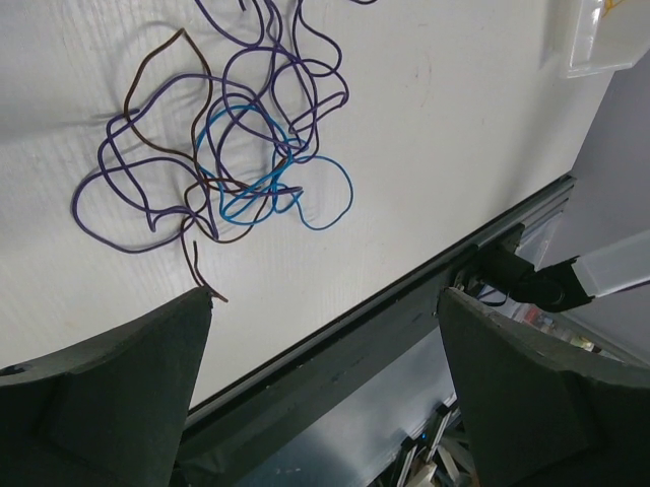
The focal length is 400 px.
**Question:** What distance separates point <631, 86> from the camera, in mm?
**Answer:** Maybe 642 mm.

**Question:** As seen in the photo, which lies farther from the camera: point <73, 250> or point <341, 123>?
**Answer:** That would be point <341, 123>.

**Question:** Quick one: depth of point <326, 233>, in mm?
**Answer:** I'd say 334 mm.

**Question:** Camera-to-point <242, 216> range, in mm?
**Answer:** The camera is 265 mm from point <242, 216>.

